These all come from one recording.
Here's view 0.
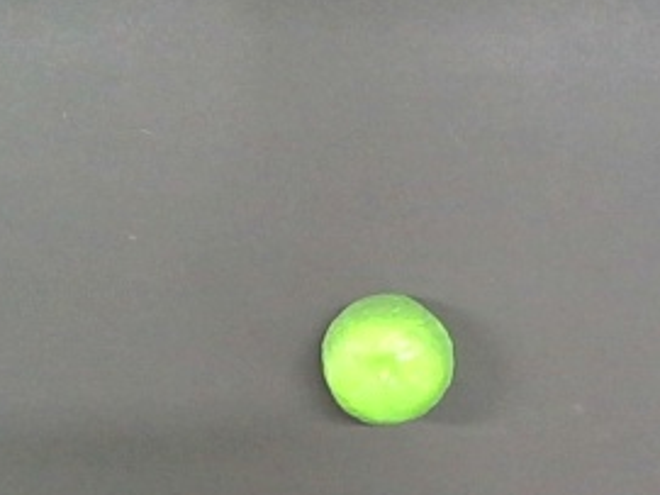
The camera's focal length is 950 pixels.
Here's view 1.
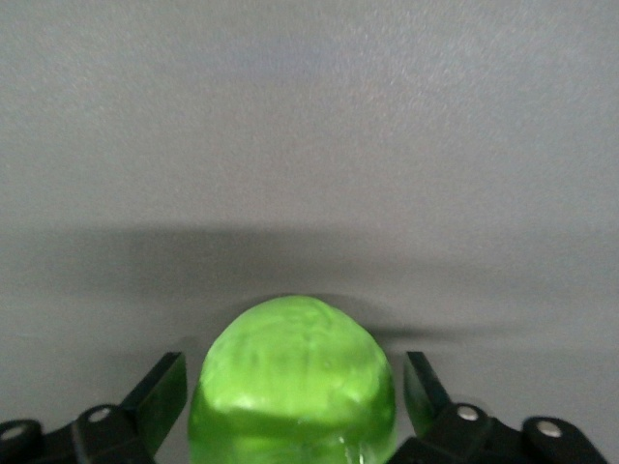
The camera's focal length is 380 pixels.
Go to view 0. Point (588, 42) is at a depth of 54.4 cm.
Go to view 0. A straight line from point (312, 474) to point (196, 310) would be 12.3 cm long.
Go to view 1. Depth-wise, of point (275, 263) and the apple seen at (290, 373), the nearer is the apple seen at (290, 373).
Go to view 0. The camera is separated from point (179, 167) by 57.5 cm.
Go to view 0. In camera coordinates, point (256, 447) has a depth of 58.4 cm.
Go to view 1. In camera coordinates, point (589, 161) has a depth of 14.7 cm.
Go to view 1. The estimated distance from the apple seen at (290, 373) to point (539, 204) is 11.8 cm.
